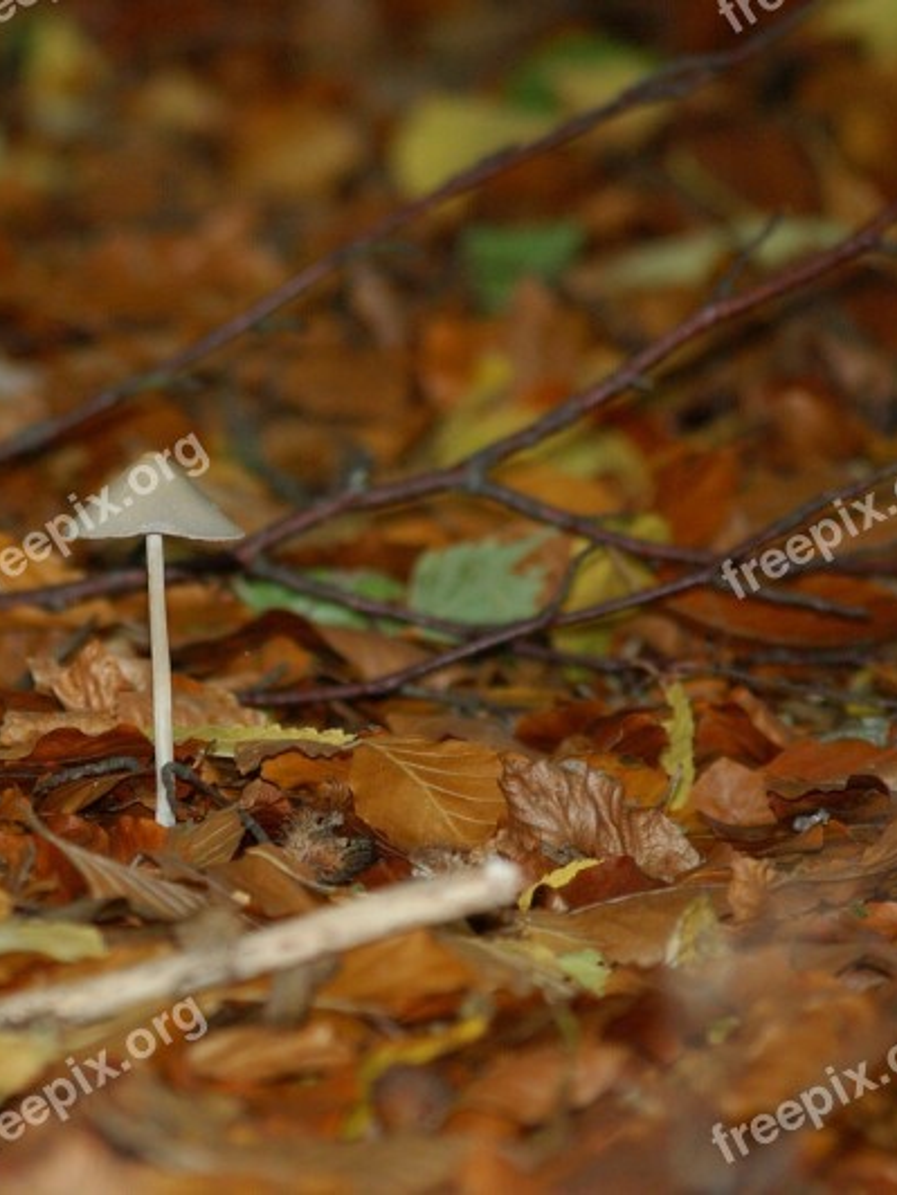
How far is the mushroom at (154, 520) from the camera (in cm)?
181.6
